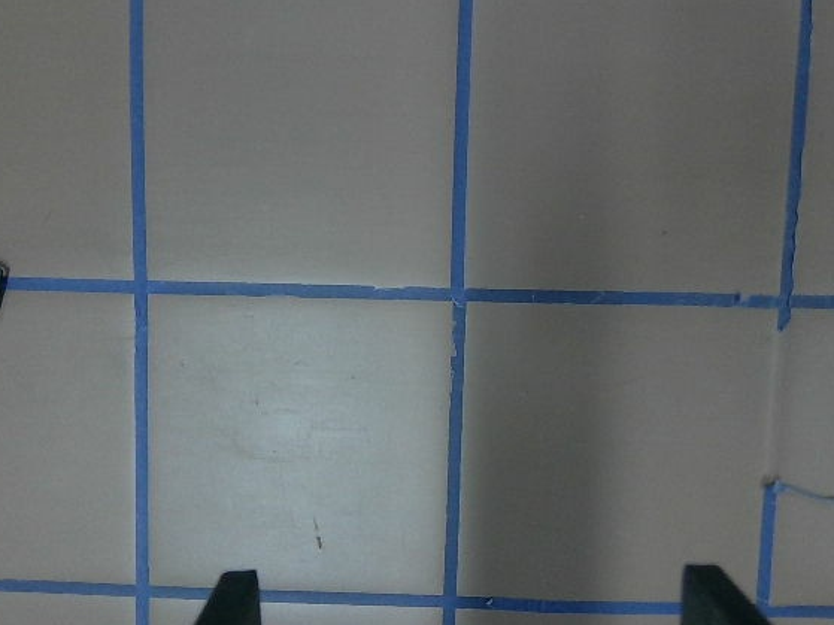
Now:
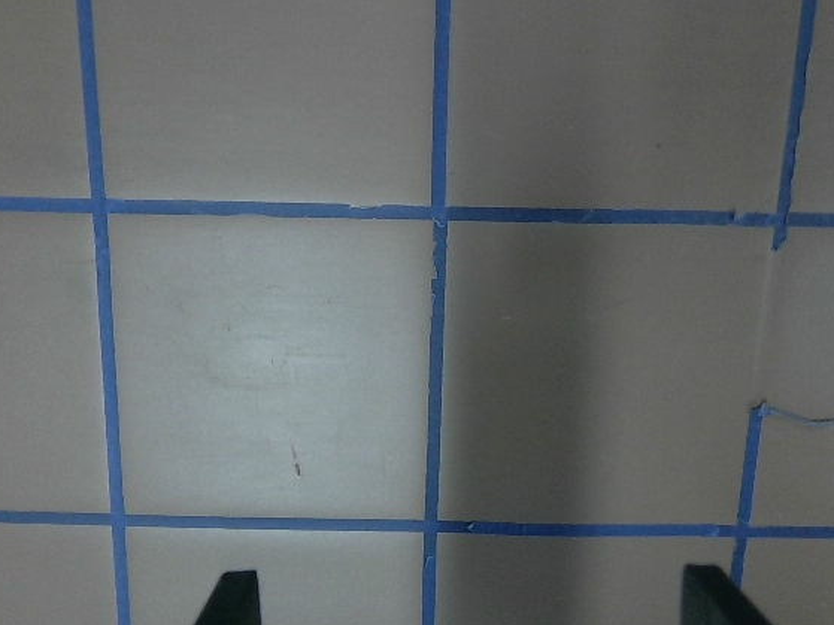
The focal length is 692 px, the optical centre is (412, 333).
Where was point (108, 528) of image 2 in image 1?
[132, 600]
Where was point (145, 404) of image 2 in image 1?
[174, 476]
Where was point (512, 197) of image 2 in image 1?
[527, 280]
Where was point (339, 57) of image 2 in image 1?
[366, 153]
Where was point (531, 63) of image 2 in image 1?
[544, 158]
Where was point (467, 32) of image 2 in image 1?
[484, 131]
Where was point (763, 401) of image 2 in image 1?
[776, 478]
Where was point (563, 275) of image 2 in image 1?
[576, 353]
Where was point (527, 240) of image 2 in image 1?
[542, 321]
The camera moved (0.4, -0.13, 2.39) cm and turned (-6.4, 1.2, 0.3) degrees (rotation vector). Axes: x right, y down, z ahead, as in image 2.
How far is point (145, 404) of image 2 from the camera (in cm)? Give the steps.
Same point in image 1: (174, 476)
Lens distortion: small
Without the rotation = (174, 476) rotated by (6.4, -1.2, -0.3) degrees = (162, 399)
Shift in x = 162 − 145 = 17 px
Pixels from centre = 162 − 412 = -250 px
Depth = (focal length × move right − pixels from centre × move ahead) / shift = (692 × 0.4 − (-250) × 2.39) / 17 = (276.8 − (-597.5)) / 17 = 874.3 / 17 = 51.4 cm
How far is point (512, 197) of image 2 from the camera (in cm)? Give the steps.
Same point in image 1: (527, 280)
Lens distortion: small
Without the rotation = (527, 280) rotated by (6.4, -1.2, -0.3) degrees = (513, 201)
Shift in y = 201 − 197 = 4 px, too small to triangulate
Depth by eye ≈ 48.7 cm
